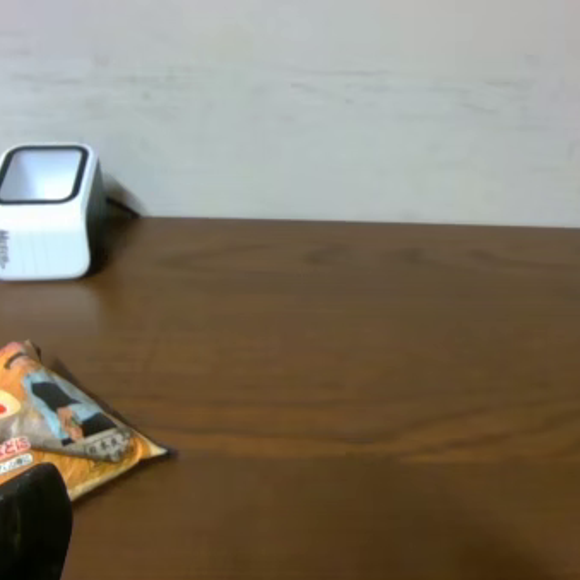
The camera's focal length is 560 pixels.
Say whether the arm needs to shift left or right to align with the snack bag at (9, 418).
Left

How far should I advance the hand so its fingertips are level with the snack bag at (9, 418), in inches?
6.2 inches

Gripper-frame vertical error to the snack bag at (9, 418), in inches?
Down: 3.8 inches

